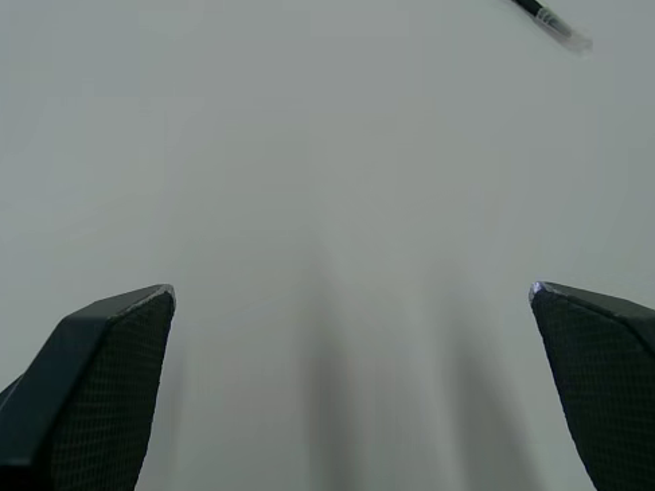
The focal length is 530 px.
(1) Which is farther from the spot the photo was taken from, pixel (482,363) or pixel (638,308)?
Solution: Pixel (482,363).
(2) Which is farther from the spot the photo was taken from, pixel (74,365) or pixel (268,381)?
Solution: Pixel (268,381).
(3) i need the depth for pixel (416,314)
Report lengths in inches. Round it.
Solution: 5 inches.
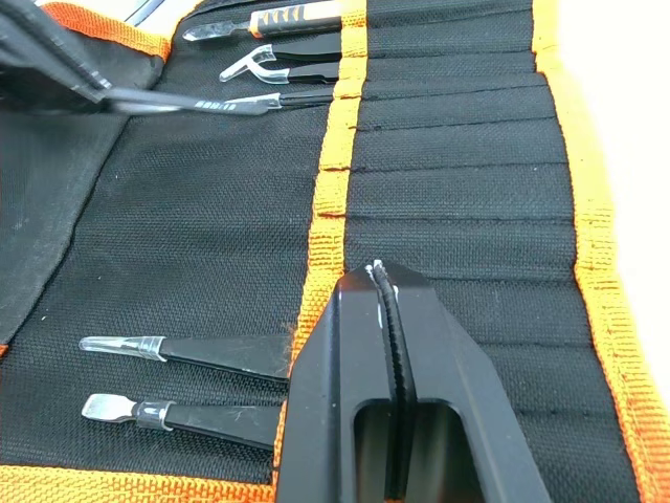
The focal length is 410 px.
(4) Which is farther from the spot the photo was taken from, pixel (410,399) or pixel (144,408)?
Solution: Pixel (144,408).
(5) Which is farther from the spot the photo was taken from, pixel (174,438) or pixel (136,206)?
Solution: Pixel (136,206).
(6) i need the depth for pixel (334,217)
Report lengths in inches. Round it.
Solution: 4 inches.
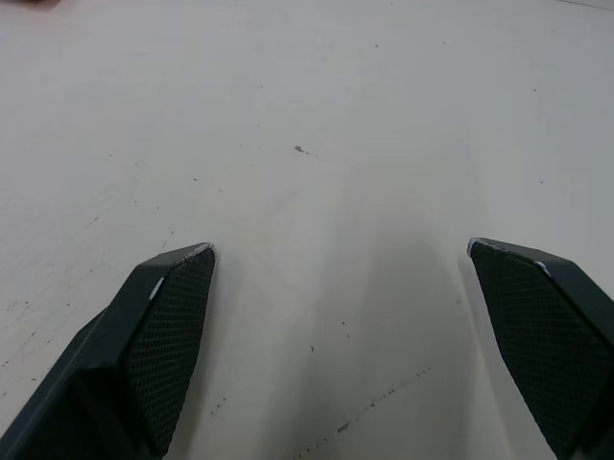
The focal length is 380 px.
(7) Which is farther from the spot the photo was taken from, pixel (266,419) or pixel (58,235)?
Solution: Pixel (58,235).
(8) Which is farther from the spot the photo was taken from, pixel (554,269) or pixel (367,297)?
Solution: Pixel (367,297).
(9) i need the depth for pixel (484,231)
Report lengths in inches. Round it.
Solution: 5 inches.
